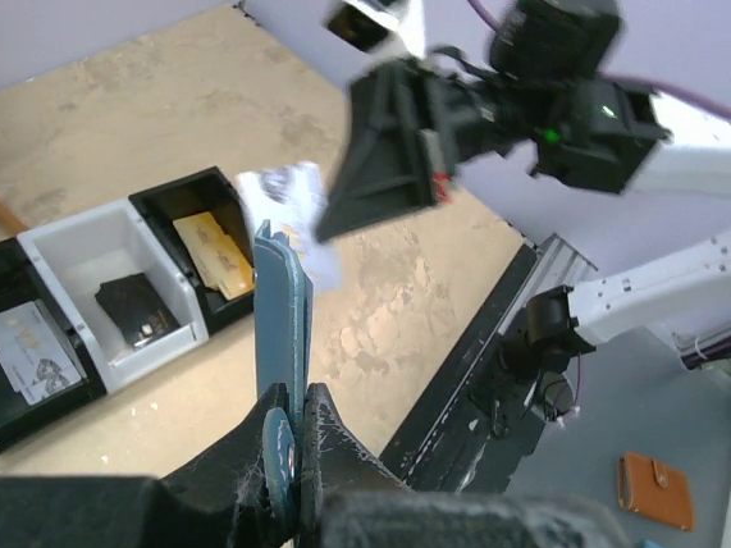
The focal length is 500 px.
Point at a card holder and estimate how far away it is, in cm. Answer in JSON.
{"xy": [652, 489], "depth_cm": 66.0}
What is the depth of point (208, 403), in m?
0.561
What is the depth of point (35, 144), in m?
0.648
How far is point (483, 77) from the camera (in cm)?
35.0
